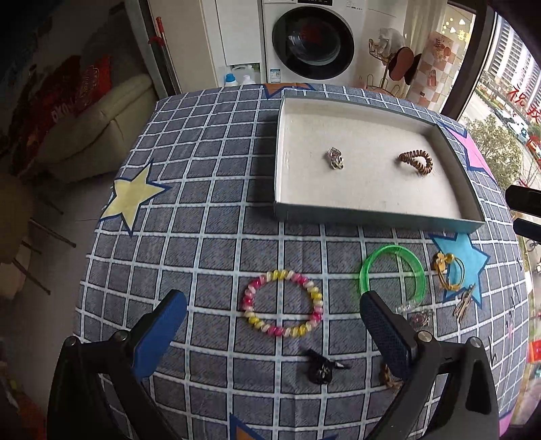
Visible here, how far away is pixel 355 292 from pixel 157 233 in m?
0.226

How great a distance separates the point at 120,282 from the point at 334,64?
1.283 m

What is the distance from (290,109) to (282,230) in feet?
0.693

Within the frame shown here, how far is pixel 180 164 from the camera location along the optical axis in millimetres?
266

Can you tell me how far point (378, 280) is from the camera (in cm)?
18.6

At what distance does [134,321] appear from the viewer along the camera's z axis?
0.574ft

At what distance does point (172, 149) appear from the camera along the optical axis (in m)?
0.283

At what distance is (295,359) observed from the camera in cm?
16.0

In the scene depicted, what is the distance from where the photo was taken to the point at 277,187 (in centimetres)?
20.4

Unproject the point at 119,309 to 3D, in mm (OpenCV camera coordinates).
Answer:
(-176, 89, 179)

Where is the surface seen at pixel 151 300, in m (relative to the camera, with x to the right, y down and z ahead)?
(-0.128, 0.073, 0.186)

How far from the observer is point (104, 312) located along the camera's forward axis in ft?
0.580

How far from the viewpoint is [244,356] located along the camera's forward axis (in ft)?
0.528

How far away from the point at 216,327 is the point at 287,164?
0.665 feet

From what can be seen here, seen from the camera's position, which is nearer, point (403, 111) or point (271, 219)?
point (271, 219)

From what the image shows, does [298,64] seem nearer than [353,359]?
No

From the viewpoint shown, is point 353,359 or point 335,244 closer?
point 353,359

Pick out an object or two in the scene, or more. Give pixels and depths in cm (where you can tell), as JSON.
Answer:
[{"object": "green bangle", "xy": [392, 272]}, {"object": "cream sofa", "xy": [91, 125]}, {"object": "shallow green-sided tray", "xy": [372, 217], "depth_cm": 19.0}, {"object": "pink-yellow bead bracelet", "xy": [282, 305]}, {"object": "yellow hair tie", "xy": [448, 272]}, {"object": "brown spiral hair tie", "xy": [417, 161]}]
